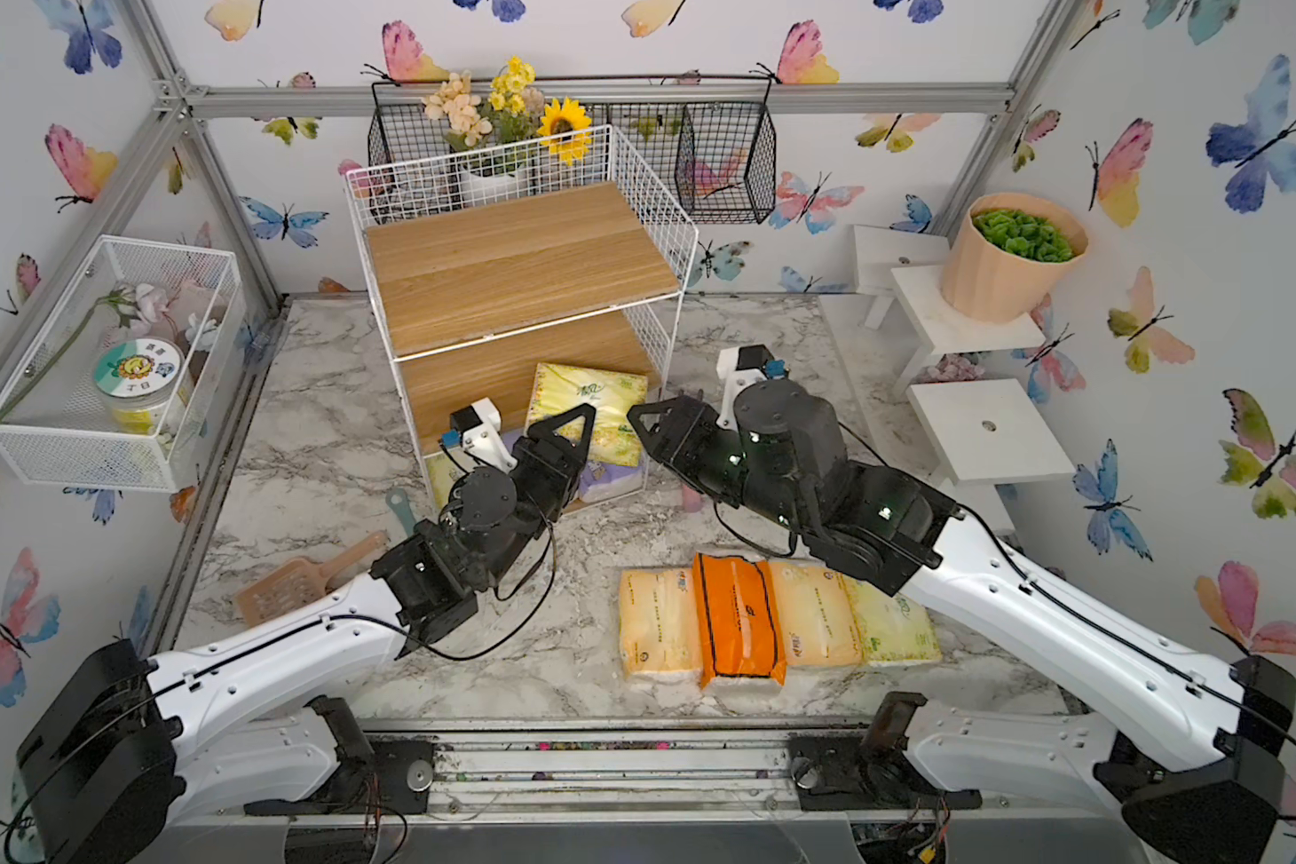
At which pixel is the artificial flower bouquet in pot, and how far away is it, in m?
(496, 126), 0.867 m
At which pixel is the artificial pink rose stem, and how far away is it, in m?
(185, 311), 0.800 m
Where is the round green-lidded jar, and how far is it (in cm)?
(137, 376), 65.9 cm
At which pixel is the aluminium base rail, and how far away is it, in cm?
(744, 780), 75.9 cm
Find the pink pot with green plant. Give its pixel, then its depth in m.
(1007, 256), 0.790 m
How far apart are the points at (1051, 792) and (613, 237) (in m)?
0.603
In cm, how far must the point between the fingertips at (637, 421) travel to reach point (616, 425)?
2.3
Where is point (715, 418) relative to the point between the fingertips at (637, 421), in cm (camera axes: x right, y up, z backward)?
6.1, 1.0, 8.6
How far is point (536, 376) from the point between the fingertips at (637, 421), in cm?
12.2
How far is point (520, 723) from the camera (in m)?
0.807
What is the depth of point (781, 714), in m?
0.800
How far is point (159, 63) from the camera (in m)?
0.893
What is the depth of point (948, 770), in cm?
59.9
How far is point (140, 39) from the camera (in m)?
0.867
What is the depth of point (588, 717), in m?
0.801
